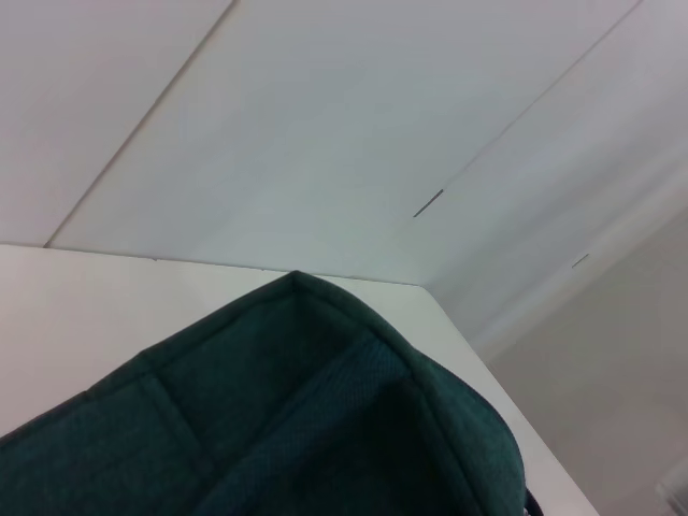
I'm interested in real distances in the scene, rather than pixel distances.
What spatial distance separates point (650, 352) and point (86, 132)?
1546 mm

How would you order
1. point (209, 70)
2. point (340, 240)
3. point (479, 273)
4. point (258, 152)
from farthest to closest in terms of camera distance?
1. point (479, 273)
2. point (340, 240)
3. point (258, 152)
4. point (209, 70)

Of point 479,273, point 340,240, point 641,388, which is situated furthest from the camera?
point 641,388

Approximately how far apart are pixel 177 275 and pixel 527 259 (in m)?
0.747

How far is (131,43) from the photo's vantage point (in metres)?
0.334

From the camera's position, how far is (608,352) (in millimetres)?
1628

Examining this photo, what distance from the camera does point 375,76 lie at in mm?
466

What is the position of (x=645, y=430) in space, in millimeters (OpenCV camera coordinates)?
(745, 411, 1600)

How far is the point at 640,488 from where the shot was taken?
5.268 feet

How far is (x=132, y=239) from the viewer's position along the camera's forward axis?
46.6cm

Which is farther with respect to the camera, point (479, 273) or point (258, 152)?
point (479, 273)

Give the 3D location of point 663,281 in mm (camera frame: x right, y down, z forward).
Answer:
(778, 48, 1578)

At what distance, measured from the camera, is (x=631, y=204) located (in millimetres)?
1203

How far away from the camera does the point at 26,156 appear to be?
0.356 m

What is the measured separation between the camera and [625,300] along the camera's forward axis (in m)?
1.610

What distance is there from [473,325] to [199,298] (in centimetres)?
87.0

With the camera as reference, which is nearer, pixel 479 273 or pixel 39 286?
pixel 39 286

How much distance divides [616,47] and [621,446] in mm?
1256

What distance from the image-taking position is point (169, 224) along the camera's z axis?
0.475 m

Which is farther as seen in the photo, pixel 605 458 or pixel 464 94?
pixel 605 458

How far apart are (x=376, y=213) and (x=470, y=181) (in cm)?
12.9

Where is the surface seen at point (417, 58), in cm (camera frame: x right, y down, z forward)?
(5.8, -14.7, 47.7)

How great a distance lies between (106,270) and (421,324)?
0.457 meters
